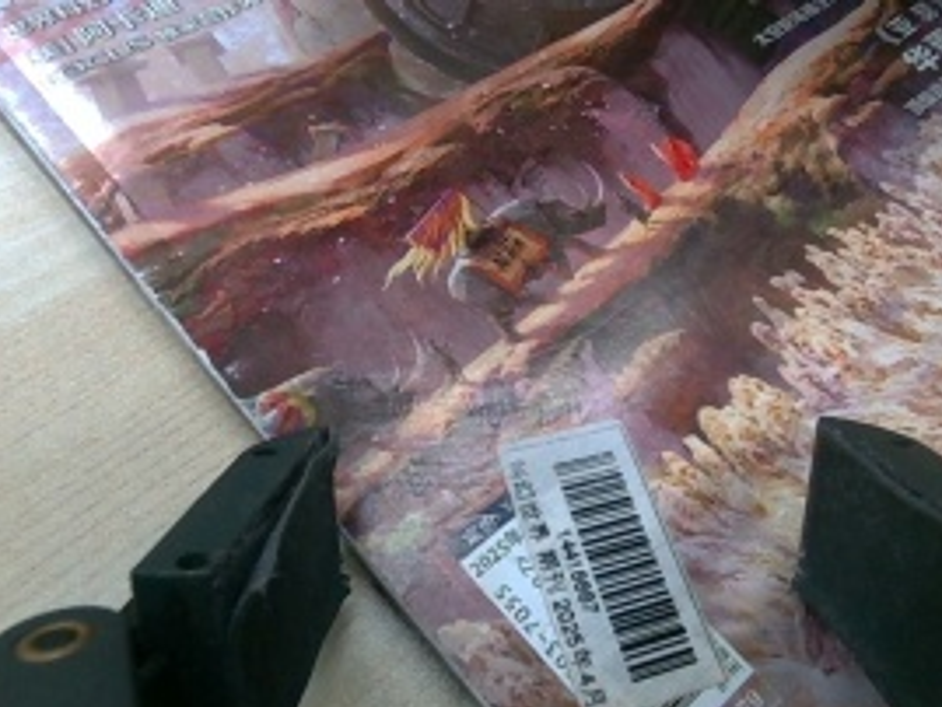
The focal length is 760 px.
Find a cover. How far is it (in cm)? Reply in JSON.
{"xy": [698, 222], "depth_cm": 14.2}
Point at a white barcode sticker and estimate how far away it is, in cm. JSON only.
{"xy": [611, 579], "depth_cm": 10.9}
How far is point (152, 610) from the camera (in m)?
0.06
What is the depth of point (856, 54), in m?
0.17
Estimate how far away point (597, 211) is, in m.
0.14
